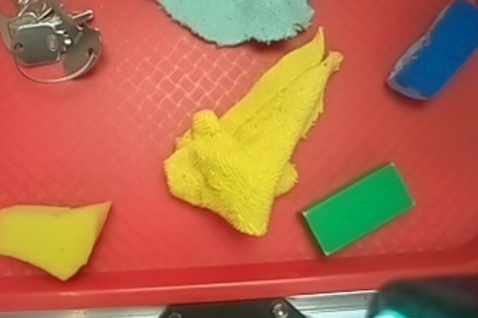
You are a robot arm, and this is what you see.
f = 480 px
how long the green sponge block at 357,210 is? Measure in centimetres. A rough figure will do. I make the green sponge block at 357,210 about 6 centimetres.
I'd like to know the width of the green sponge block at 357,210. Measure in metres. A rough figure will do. Approximately 0.03 metres.
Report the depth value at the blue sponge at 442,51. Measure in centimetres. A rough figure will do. About 27 centimetres.
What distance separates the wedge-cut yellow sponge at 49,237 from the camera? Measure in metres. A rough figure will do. It's about 0.27 metres away.
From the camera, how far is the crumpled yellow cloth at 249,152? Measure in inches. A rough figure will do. 11 inches from the camera.
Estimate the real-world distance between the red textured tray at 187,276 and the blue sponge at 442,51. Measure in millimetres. My estimate is 197 millimetres.
